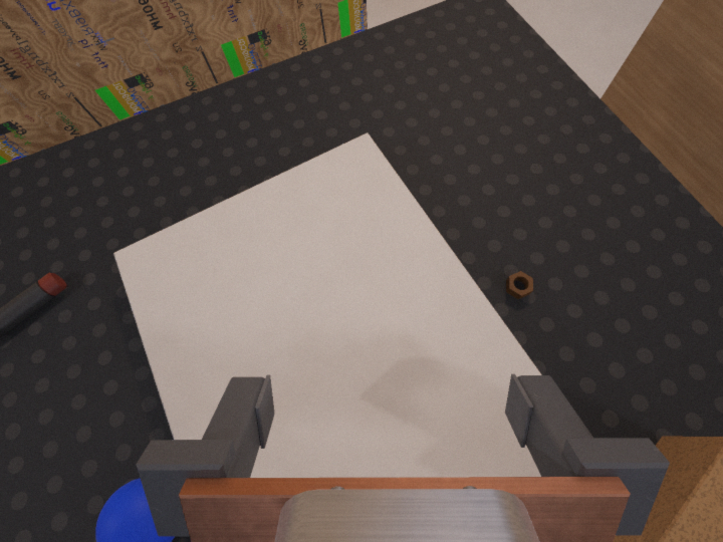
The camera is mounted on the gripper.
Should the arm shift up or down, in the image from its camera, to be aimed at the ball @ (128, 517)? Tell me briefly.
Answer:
Move the hand down.
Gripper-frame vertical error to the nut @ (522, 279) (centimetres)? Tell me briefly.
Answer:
1.2 cm up.
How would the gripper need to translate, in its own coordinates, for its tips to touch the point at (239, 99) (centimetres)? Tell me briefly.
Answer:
Go 10.2 cm left, 10.8 cm up and 19.7 cm forward.
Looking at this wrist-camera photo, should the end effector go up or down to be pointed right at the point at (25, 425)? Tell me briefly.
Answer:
Go down.
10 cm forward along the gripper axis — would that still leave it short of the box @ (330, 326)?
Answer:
No.
